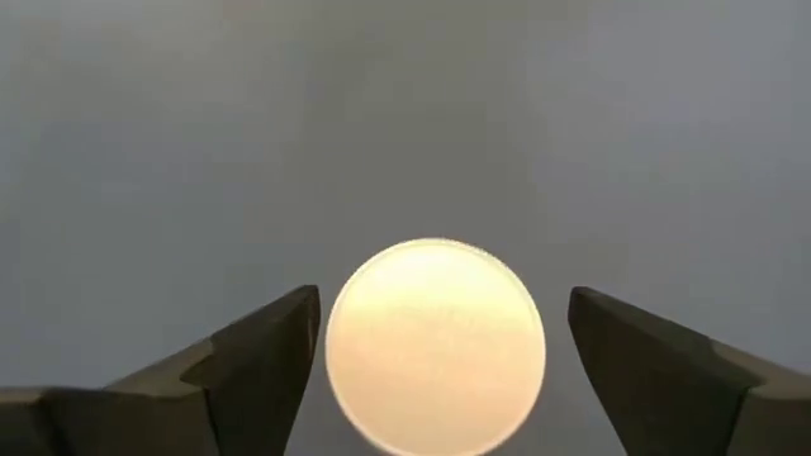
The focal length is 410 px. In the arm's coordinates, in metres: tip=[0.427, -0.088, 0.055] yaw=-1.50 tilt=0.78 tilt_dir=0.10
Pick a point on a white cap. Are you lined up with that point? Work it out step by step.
White cap: at (435, 345)
Going straight down, the gripper lands at: (447, 303)
Offset right in the picture ~ -0.004 m
Offset up in the picture ~ -0.015 m
Picture right, in the arm's axes = (cos(yaw), sin(yaw)) = (cos(-1.50), sin(-1.50)) = (0.071, -0.997)
Picture up, in the arm's axes = (-sin(yaw), cos(yaw)) = (0.997, 0.071)
Move = offset right * picture right + offset up * picture up = -0.004 * (0.071, -0.997) + (-0.015) * (0.997, 0.071) = (-0.015, 0.003) m
New position = tip + move = (0.427, -0.088) + (-0.015, 0.003) = (0.412, -0.085) m
Distance to move = sqrt((-0.015)**2 + 0.003**2) = 0.015 m
Lined up (within 0.02 m)? 0.015 < 0.02, so yes
